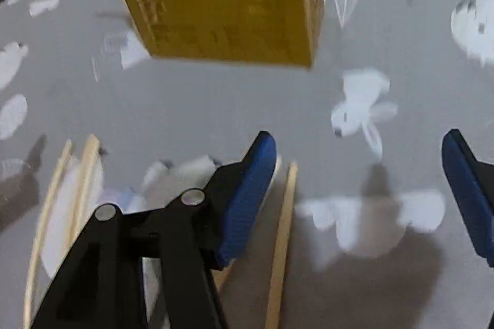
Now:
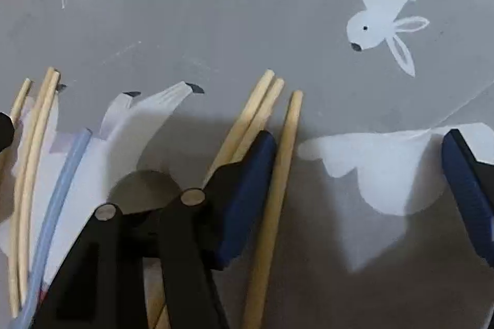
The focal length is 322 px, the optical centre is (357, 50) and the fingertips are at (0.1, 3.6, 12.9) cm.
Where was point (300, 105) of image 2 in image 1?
[296, 173]
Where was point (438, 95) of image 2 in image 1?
[400, 169]
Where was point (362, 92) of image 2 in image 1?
[341, 167]
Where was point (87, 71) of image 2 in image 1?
[124, 142]
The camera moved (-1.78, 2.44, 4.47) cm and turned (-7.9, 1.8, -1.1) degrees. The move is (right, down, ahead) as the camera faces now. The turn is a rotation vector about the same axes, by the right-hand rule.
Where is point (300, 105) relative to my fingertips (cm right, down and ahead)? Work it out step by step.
Same point in image 1: (296, 173)
Lens distortion: too large to triangulate
Estimated depth ≈ 13.2 cm
Right of the camera = (x - centre x) * depth / focal length = (300 - 357) * 13.2 / 322 = -2.3 cm
Down from the camera = (y - centre y) * depth / focal length = (105 - 50) * 13.2 / 322 = 2.3 cm
From the fingertips = (right, down, depth) - fingertips = (-2.3, 2.3, 13.2) - (0.1, 3.6, 12.9) = (-2.4, -1.3, 0.3) cm
Between the fingers? maybe
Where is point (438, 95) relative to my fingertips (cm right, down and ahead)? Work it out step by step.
Same point in image 1: (400, 169)
Lens distortion: small
Corrected for the turn = (400, 169) rotated by (7.9, -1.8, 1.1) degrees = (386, 121)
Disparity in x = 386 - 438 = -52 px
Pixels from centre = 386 - 357 = 29 px
Depth = (focal length * move right - pixels from centre * move ahead) / disparity = (322 * (-1.78) - 29 * 4.47) / (-52) = (-573.16 - 129.63) / (-52) = -702.79 / (-52) = 13.5 cm
Right of the camera = (x - centre x) * depth / focal length = (438 - 357) * 13.5 / 322 = 3.4 cm
Down from the camera = (y - centre y) * depth / focal length = (95 - 50) * 13.5 / 322 = 1.9 cm
From the fingertips = (right, down, depth) - fingertips = (3.4, 1.9, 13.5) - (0.1, 3.6, 12.9) = (3.3, -1.7, 0.6) cm
Between the fingers? maybe
